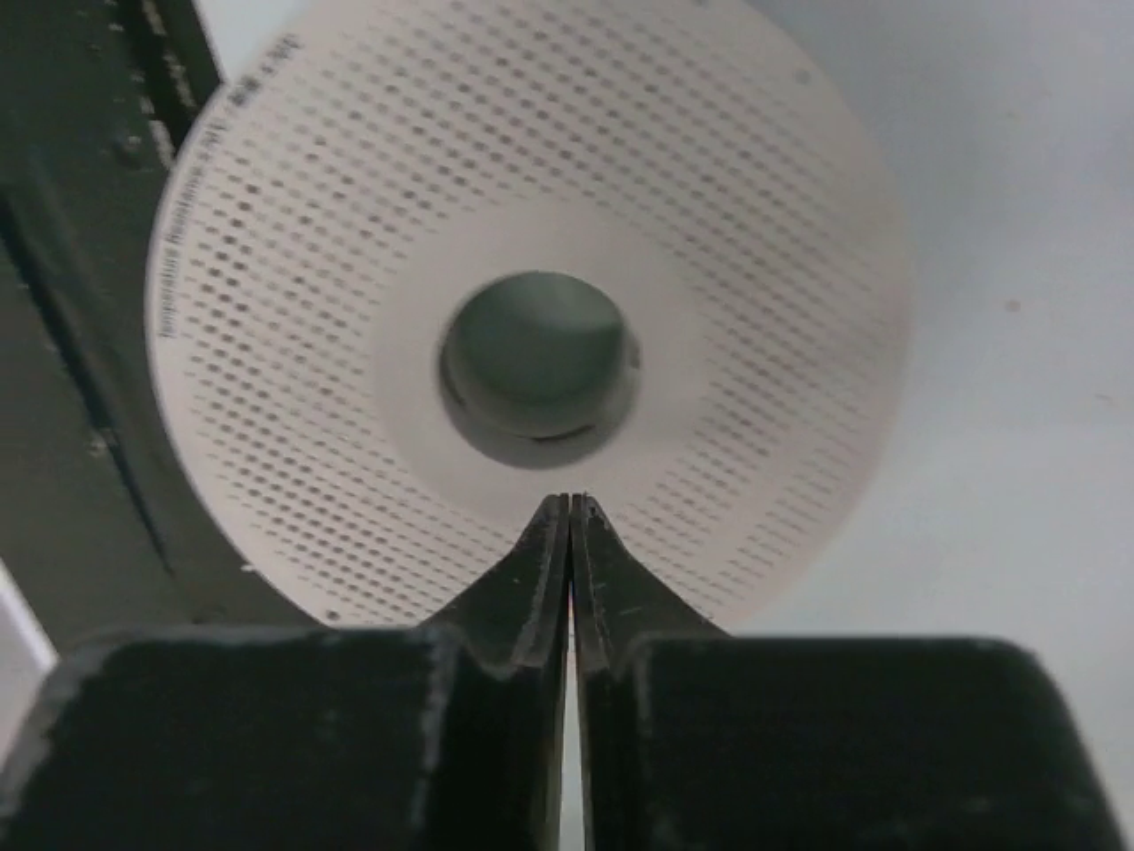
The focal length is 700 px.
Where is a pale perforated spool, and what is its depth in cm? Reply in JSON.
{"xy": [403, 137], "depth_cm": 16.4}
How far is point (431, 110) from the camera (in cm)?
16.2
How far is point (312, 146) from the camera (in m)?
0.16
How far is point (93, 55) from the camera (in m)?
0.21
